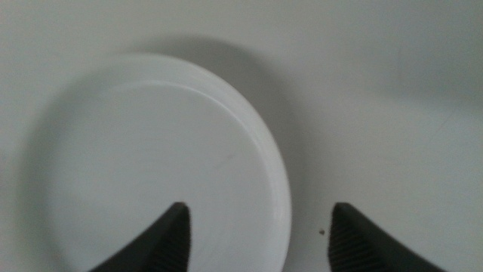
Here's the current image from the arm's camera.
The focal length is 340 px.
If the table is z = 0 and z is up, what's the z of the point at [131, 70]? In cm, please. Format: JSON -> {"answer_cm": 0}
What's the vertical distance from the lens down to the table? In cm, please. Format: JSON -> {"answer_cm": 20}
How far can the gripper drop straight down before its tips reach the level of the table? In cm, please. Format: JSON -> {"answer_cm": 8}
